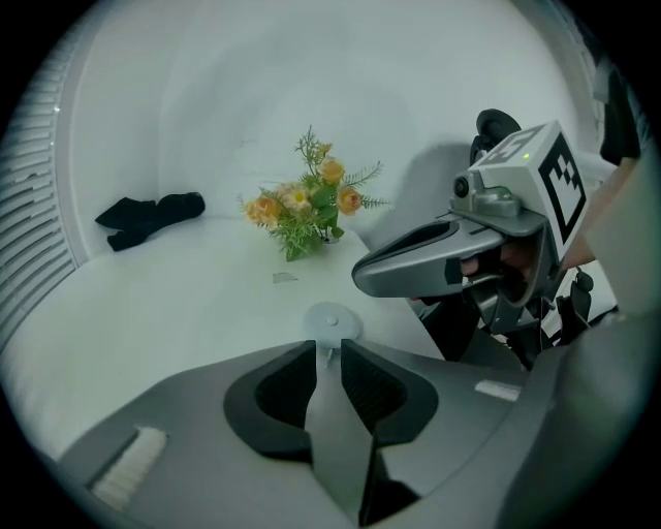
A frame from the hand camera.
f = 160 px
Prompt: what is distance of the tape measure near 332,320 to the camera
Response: About 133 mm

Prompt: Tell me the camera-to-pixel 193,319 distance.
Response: About 117 mm

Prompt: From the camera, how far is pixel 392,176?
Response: About 384 mm

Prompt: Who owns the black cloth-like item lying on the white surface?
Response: Can't tell from the photo

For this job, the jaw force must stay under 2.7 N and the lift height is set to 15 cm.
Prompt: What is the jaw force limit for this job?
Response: 2.7 N

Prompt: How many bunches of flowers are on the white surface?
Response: One bunch

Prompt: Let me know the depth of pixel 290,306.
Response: About 157 mm

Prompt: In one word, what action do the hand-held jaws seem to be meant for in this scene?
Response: Grasping

